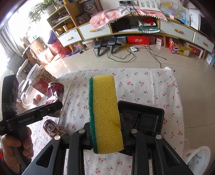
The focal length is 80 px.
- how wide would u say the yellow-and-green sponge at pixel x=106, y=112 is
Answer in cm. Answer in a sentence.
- The yellow-and-green sponge at pixel x=106, y=112 has a width of 2.9 cm.
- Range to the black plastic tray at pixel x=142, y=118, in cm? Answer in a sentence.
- The z-distance from the camera to the black plastic tray at pixel x=142, y=118 is 18.4 cm.
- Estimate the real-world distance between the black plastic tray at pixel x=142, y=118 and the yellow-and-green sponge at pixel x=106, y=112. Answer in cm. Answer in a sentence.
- A straight line from the black plastic tray at pixel x=142, y=118 to the yellow-and-green sponge at pixel x=106, y=112 would be 14.1 cm long.
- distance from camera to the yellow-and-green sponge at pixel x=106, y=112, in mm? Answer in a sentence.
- The yellow-and-green sponge at pixel x=106, y=112 appears at a camera distance of 80 mm.
